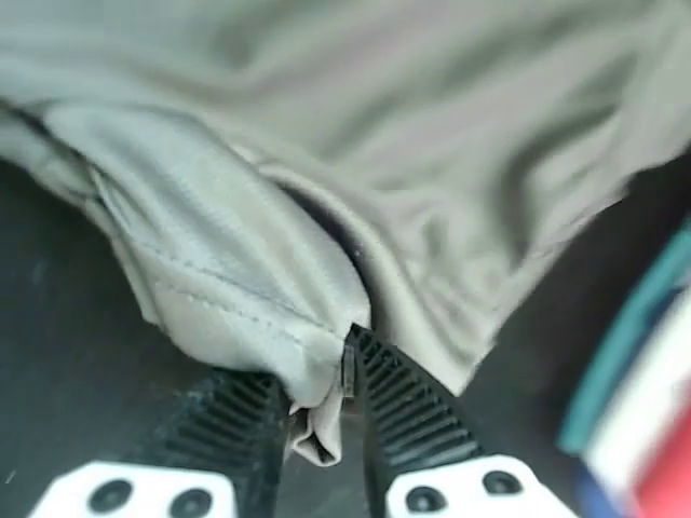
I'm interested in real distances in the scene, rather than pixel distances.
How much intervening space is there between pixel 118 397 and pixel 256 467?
95 mm

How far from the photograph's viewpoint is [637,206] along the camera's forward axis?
17.7 centimetres

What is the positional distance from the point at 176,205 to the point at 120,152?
1.9cm

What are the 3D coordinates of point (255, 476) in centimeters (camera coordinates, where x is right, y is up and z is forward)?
(-1.8, -3.7, 8.2)

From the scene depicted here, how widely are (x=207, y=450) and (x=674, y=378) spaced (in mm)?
131

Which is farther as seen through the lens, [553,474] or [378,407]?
[553,474]

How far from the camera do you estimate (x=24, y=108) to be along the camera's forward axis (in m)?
0.123

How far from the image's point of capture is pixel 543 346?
182mm

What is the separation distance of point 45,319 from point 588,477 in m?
0.199

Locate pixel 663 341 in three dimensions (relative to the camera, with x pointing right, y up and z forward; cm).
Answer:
(9.4, -2.6, 15.2)

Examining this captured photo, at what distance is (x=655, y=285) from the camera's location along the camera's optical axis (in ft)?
0.582

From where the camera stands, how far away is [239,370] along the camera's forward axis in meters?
0.108

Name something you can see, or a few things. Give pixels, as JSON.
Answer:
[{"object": "grey shirt", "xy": [356, 141]}]

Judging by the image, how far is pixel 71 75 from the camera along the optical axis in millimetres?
123

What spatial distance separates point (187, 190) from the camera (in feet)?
0.394

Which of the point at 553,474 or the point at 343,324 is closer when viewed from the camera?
the point at 343,324

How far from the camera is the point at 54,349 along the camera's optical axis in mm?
150

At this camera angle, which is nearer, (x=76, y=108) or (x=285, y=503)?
(x=76, y=108)
